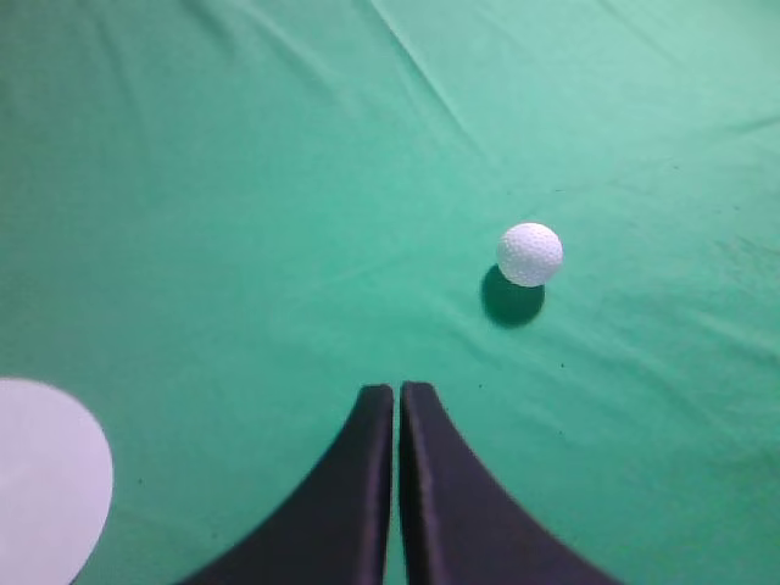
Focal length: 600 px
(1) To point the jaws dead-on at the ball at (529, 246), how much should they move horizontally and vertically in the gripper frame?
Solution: right 7.7 centimeters; down 3.8 centimeters
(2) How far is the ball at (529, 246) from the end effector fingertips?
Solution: ~24.6 centimeters
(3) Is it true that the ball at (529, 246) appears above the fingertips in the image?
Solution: yes
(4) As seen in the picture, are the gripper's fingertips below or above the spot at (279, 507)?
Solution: above
